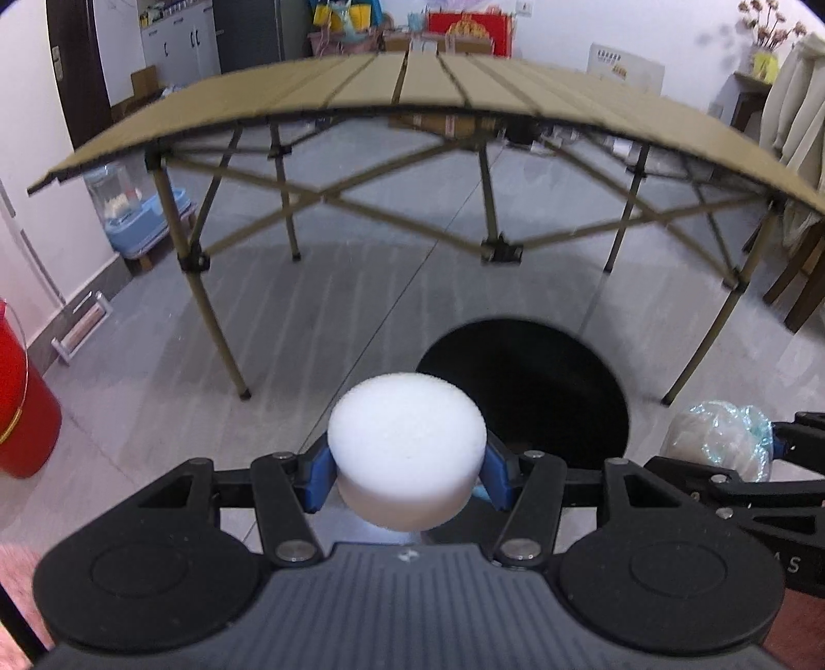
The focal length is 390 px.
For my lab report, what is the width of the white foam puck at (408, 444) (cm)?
5.1 centimetres, roughly.
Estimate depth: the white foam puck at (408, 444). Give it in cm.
11.6 centimetres from the camera.
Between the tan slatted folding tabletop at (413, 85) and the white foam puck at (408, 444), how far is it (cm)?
About 35.4 centimetres, straight-line.
